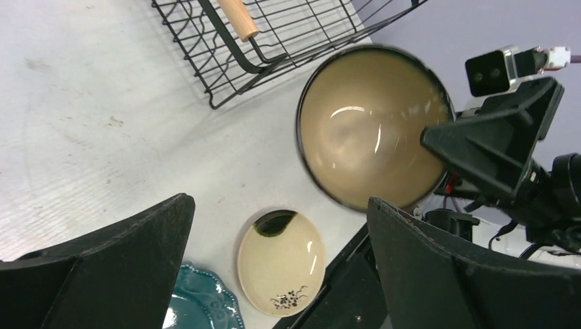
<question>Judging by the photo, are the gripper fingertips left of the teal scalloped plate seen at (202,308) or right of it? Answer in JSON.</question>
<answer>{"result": "right"}</answer>
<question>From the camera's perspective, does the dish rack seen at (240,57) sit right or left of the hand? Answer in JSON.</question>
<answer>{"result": "left"}</answer>
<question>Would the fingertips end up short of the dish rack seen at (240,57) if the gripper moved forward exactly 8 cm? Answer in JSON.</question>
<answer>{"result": true}</answer>
